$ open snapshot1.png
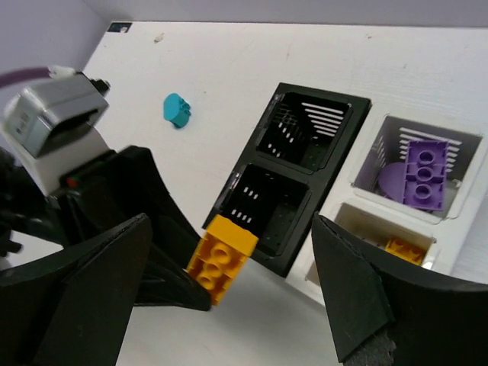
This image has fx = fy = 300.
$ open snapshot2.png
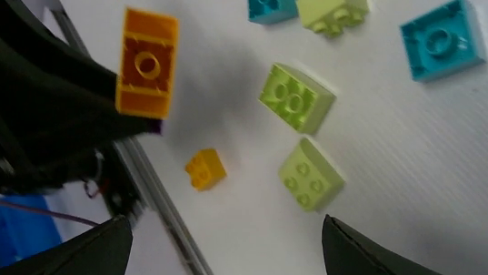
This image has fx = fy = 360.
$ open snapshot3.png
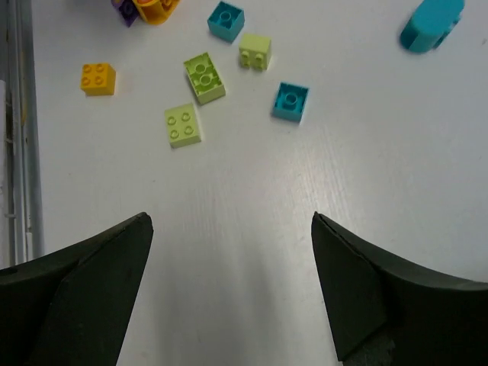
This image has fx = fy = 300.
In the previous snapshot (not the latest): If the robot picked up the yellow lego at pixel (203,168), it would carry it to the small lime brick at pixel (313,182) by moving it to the right in the frame.
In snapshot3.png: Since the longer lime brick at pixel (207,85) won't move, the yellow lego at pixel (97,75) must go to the right in the image to meet it.
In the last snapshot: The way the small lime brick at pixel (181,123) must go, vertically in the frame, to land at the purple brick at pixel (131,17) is up.
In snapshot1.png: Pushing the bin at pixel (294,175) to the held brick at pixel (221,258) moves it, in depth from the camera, closer
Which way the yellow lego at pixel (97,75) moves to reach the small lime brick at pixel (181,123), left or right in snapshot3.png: right.
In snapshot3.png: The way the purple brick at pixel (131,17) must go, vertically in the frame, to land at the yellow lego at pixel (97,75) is down.
